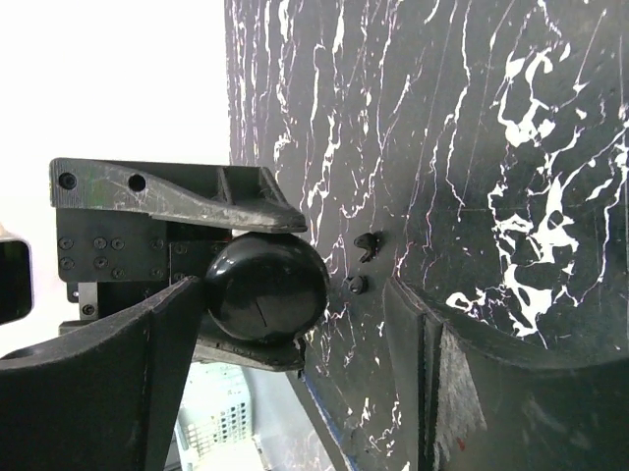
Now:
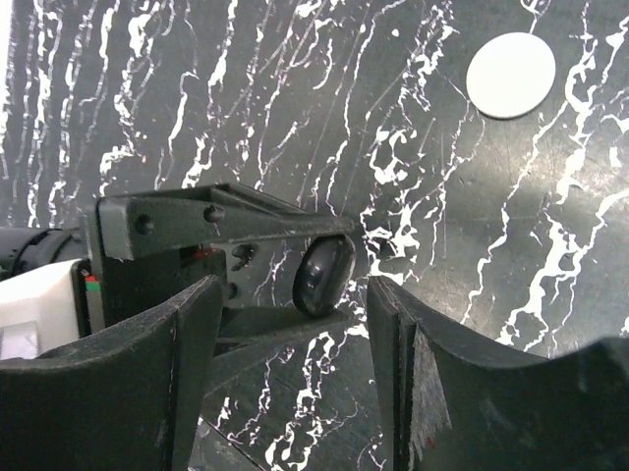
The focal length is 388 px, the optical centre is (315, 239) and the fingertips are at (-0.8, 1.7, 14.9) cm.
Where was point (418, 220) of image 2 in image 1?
[575, 203]
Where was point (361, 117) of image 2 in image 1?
[483, 46]
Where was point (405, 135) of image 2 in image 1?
[550, 58]
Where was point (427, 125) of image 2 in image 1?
[590, 28]
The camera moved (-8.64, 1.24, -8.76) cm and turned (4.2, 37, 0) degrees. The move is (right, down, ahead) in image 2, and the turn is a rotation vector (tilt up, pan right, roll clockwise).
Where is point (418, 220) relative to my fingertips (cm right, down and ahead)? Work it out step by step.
In image 1: (575, 203)
Lens distortion: small
Without the rotation = (575, 203) rotated by (-4.2, -37, 0) degrees = (293, 236)
Shift in x = 293 - 418 = -125 px
Pixels from centre = 293 - 315 = -22 px
Depth = (focal length × move right - pixels from centre × move ahead) / shift = (388 × (-8.64) - (-22) × (-8.76)) / (-125) = (-3352.32 - 192.72) / (-125) = -3545.04 / (-125) = 28.4 cm
Right of the camera = (x - centre x) × depth / focal length = (418 - 315) × 28.4 / 388 = 7.5 cm
Down from the camera = (y - centre y) × depth / focal length = (220 - 239) × 28.4 / 388 = -1.4 cm
From the fingertips = (right, down, depth) - fingertips = (7.5, -1.4, 28.4) - (-0.8, 1.7, 14.9) = (8.3, -3.1, 13.5) cm
Between the fingers? no
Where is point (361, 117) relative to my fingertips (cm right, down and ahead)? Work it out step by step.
In image 1: (483, 46)
Lens distortion: small
Without the rotation = (483, 46) rotated by (-4.2, -37, 0) degrees = (220, 90)
Shift in x = 220 - 361 = -141 px
Pixels from centre = 220 - 315 = -95 px
Depth = (focal length × move right - pixels from centre × move ahead) / shift = (388 × (-8.64) - (-95) × (-8.76)) / (-141) = (-3352.32 - 832.2) / (-141) = -4184.52 / (-141) = 29.7 cm
Right of the camera = (x - centre x) × depth / focal length = (361 - 315) × 29.7 / 388 = 3.5 cm
Down from the camera = (y - centre y) × depth / focal length = (117 - 239) × 29.7 / 388 = -9.3 cm
From the fingertips = (right, down, depth) - fingertips = (3.5, -9.3, 29.7) - (-0.8, 1.7, 14.9) = (4.3, -11.0, 14.8) cm
Between the fingers? no
